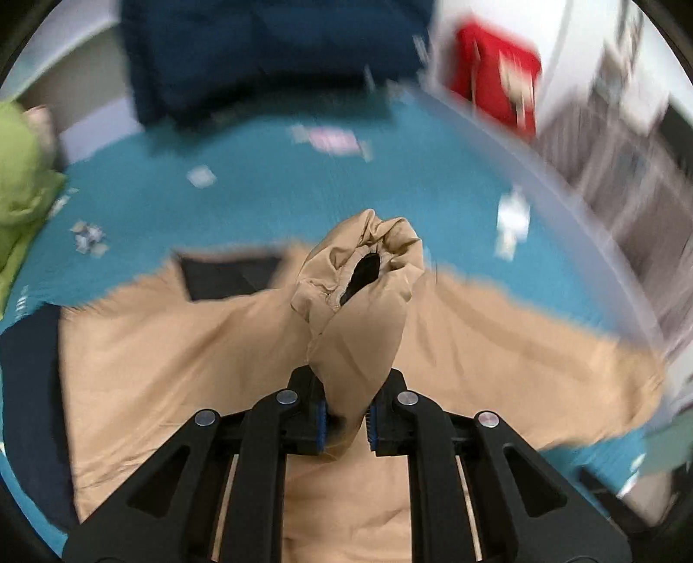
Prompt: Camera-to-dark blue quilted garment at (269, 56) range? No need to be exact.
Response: About 33 centimetres.

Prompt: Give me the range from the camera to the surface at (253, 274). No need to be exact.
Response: About 27 centimetres.

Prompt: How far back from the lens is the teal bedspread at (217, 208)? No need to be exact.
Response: About 35 centimetres.

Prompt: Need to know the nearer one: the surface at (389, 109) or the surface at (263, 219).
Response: The surface at (263, 219).

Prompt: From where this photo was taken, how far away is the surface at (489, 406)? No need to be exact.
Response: About 19 centimetres.

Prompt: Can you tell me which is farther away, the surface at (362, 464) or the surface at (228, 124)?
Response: The surface at (228, 124).

